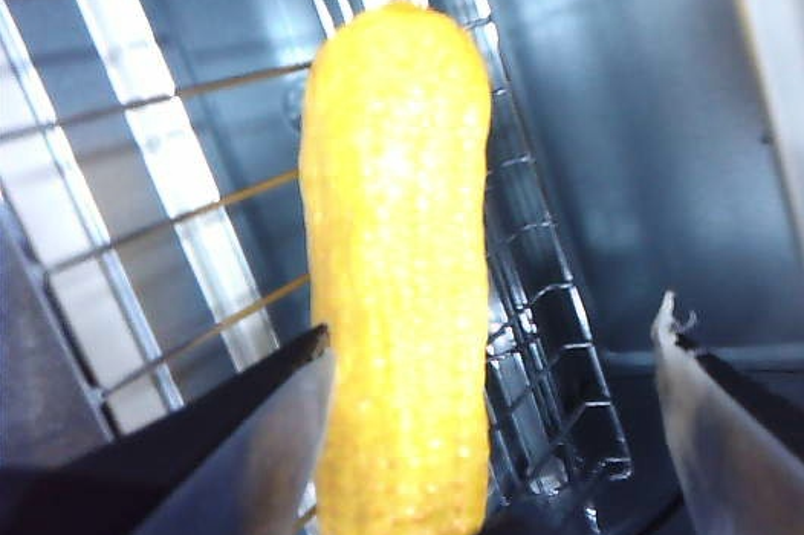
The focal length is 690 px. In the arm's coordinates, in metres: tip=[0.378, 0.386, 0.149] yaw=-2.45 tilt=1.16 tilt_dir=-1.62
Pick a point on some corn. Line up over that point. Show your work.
Corn: at (398, 289)
Where the gripper would land: (499, 343)
Offset right in the picture ≈ -0.006 m
Offset up in the picture ≈ 0.013 m
Picture right, in the arm's axes = (cos(yaw), sin(yaw)) = (cos(-2.45), sin(-2.45)) = (-0.770, -0.638)
Picture up, in the arm's axes = (-sin(yaw), cos(yaw)) = (0.638, -0.770)
Move = offset right × picture right + offset up × picture up = -0.006 × (-0.770, -0.638) + 0.013 × (0.638, -0.770) = (0.013, -0.006) m
Target = tip + move = (0.378, 0.386) + (0.013, -0.006) = (0.391, 0.380) m
Distance to move = √(0.013² + (-0.006)²) = 0.014 m
Lined up before the move (within 0.02 m)? 0.014 < 0.02, so yes
